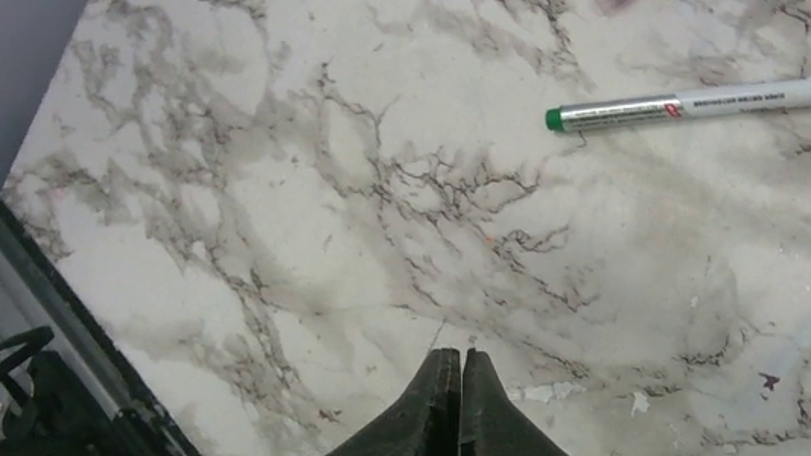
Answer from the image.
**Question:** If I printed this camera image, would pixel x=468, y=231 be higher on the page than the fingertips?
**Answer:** Yes

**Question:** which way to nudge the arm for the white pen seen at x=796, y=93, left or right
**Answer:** Right

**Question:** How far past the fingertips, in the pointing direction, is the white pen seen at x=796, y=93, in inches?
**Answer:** About 4.1 in

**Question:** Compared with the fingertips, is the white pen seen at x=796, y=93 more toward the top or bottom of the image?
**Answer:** Top

